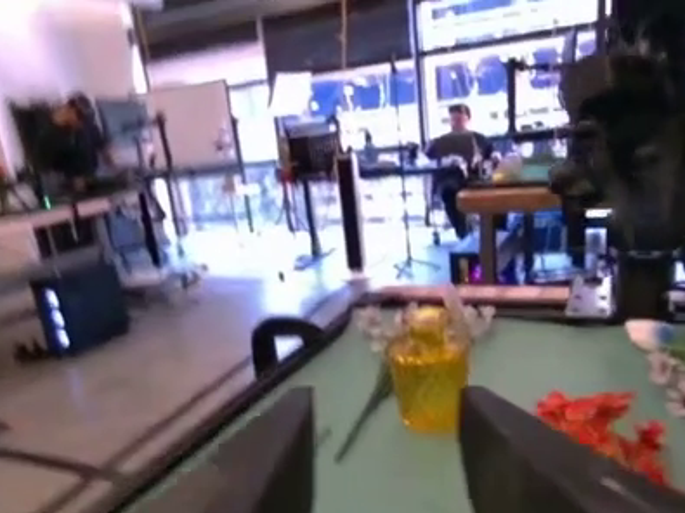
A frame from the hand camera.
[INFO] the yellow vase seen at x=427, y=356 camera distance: 48.7 cm
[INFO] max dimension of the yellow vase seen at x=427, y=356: 10.8 cm
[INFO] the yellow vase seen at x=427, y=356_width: 6.7 cm
